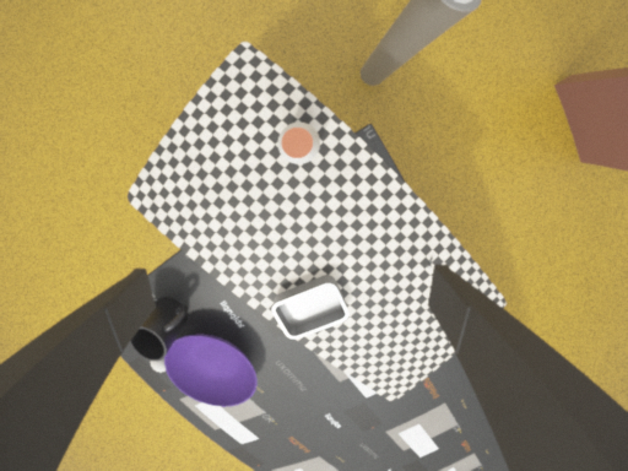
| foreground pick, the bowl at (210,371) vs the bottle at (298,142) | bottle |
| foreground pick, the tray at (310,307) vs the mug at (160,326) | mug |
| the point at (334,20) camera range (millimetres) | 929 |
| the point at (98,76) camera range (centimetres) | 95 |
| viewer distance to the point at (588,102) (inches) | 32 |
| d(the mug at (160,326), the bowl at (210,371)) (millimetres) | 175 |
